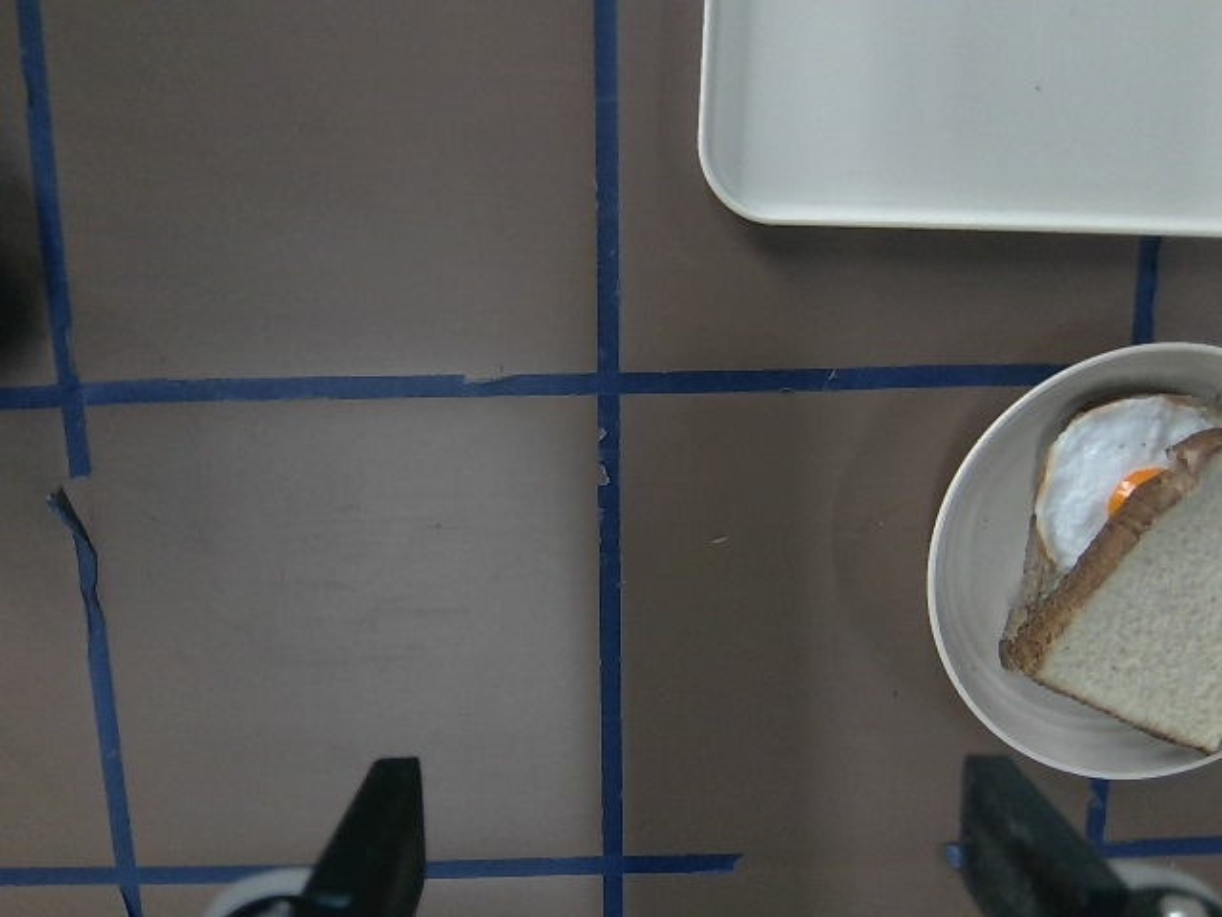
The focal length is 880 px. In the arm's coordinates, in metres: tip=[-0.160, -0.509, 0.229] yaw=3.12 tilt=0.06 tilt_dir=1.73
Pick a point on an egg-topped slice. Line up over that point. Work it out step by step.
Egg-topped slice: at (1110, 449)
Where the gripper would land: (637, 499)
Error right in the picture: about 0.203 m
Error up in the picture: about 0.024 m
Picture right, in the arm's axes = (cos(yaw), sin(yaw)) = (cos(3.12), sin(3.12)) = (-1.000, 0.022)
Picture up, in the arm's axes = (-sin(yaw), cos(yaw)) = (-0.022, -1.000)
Move = error right * picture right + error up * picture up = 0.203 * (-1.000, 0.022) + 0.024 * (-0.022, -1.000) = (-0.204, -0.020) m
Target = tip + move = (-0.160, -0.509) + (-0.204, -0.020) = (-0.364, -0.529) m
Length of the move = sqrt((-0.204)^2 + (-0.020)^2) = 0.205 m
Lined up to begin with (within 0.02 m)? 0.205 >= 0.02, so no
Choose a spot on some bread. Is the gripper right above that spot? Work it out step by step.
Bread: at (1121, 639)
Where the gripper would land: (637, 499)
Error right in the picture: about 0.205 m
Error up in the picture: about -0.055 m
Picture right, in the arm's axes = (cos(yaw), sin(yaw)) = (cos(3.12), sin(3.12)) = (-1.000, 0.022)
Picture up, in the arm's axes = (-sin(yaw), cos(yaw)) = (-0.022, -1.000)
Move = error right * picture right + error up * picture up = 0.205 * (-1.000, 0.022) + (-0.055) * (-0.022, -1.000) = (-0.204, 0.060) m
Target = tip + move = (-0.160, -0.509) + (-0.204, 0.060) = (-0.364, -0.449) m
Length of the move = sqrt((-0.204)^2 + 0.060^2) = 0.213 m
Lined up (within 0.02 m)? 0.213 >= 0.02, so no
